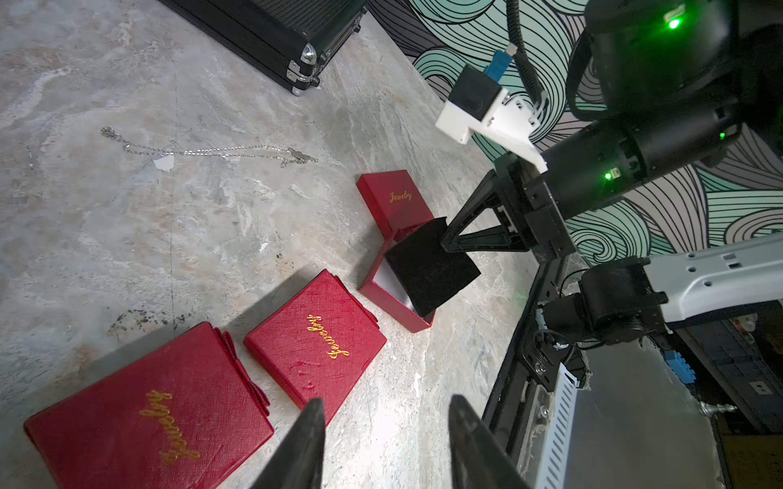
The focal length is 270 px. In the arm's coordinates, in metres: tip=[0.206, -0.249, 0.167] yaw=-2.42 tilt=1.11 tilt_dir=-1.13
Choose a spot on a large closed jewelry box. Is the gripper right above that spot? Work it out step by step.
Large closed jewelry box: pixel (147, 410)
Going straight down, the gripper lands at: (286, 422)
Gap right in the picture ≈ -0.085 m
Gap up in the picture ≈ 0.003 m
Picture right, in the arm's axes = (cos(yaw), sin(yaw)) = (cos(-2.42), sin(-2.42)) = (-0.751, -0.661)
Picture up, in the arm's axes = (-sin(yaw), cos(yaw)) = (0.661, -0.751)
Move = gap right * picture right + gap up * picture up = -0.085 * (-0.751, -0.661) + 0.003 * (0.661, -0.751) = (0.066, 0.054) m
Goal = tip + move = (0.206, -0.249) + (0.066, 0.054) = (0.272, -0.195) m
Distance to move = sqrt(0.066^2 + 0.054^2) = 0.085 m
Lined up (within 0.02 m)? 0.085 >= 0.02, so no
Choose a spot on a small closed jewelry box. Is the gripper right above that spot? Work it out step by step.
Small closed jewelry box: pixel (315, 338)
Going straight down, the gripper lands at: (286, 422)
Gap right in the picture ≈ 0.005 m
Gap up in the picture ≈ 0.053 m
Picture right, in the arm's axes = (cos(yaw), sin(yaw)) = (cos(-2.42), sin(-2.42)) = (-0.751, -0.661)
Picture up, in the arm's axes = (-sin(yaw), cos(yaw)) = (0.661, -0.751)
Move = gap right * picture right + gap up * picture up = 0.005 * (-0.751, -0.661) + 0.053 * (0.661, -0.751) = (0.031, -0.043) m
Goal = tip + move = (0.206, -0.249) + (0.031, -0.043) = (0.237, -0.292) m
Distance to move = sqrt(0.031^2 + (-0.043)^2) = 0.053 m
Lined up (within 0.02 m)? 0.053 >= 0.02, so no
